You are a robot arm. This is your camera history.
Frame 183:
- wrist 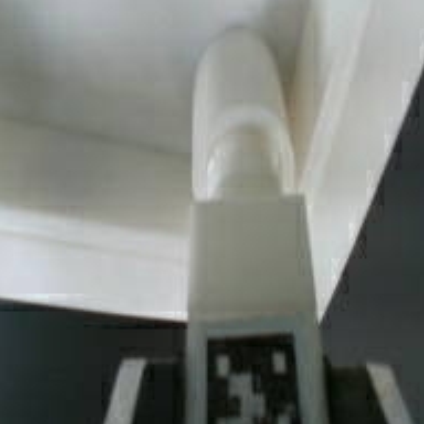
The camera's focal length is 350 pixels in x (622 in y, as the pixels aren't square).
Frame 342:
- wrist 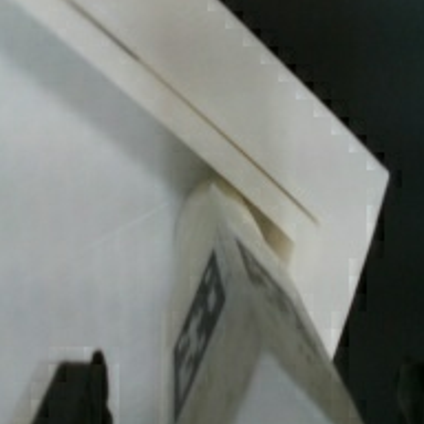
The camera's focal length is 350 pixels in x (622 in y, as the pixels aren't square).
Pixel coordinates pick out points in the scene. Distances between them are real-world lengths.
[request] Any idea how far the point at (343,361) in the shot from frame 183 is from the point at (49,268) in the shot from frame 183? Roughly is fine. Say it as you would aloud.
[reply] Seventeen centimetres
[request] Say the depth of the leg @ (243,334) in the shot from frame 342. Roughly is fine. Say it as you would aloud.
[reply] Six centimetres
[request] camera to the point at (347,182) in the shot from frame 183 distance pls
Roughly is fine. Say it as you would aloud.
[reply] Twelve centimetres
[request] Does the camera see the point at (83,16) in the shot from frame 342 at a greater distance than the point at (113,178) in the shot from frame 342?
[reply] No
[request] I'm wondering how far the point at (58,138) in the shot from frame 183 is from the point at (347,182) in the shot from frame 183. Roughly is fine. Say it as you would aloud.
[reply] Ten centimetres
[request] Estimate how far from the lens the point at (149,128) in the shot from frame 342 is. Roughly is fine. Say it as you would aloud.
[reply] Fourteen centimetres
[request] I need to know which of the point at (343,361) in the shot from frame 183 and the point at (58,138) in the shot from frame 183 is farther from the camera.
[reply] The point at (343,361) in the shot from frame 183
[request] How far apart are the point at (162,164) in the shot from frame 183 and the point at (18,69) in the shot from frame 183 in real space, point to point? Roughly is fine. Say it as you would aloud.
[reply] Five centimetres
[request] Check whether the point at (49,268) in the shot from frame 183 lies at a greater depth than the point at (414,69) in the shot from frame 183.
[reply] Yes
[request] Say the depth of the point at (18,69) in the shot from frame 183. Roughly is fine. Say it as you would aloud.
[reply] Twelve centimetres
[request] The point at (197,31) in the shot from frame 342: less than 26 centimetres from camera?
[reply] Yes
